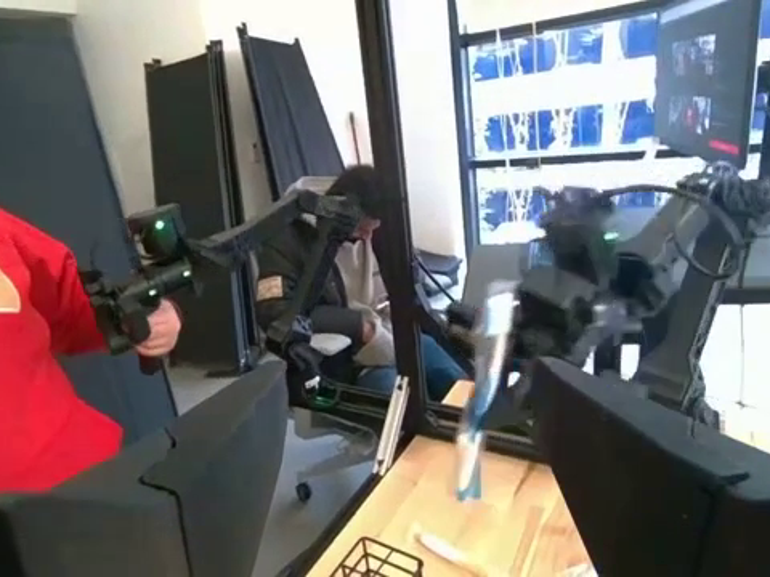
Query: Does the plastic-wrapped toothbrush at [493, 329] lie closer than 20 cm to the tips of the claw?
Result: No.
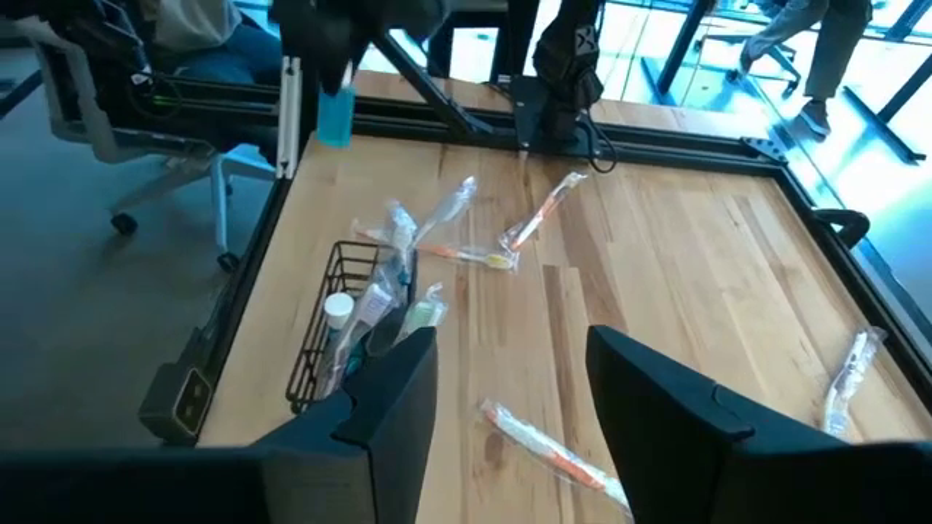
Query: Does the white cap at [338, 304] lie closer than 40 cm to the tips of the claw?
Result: Yes.
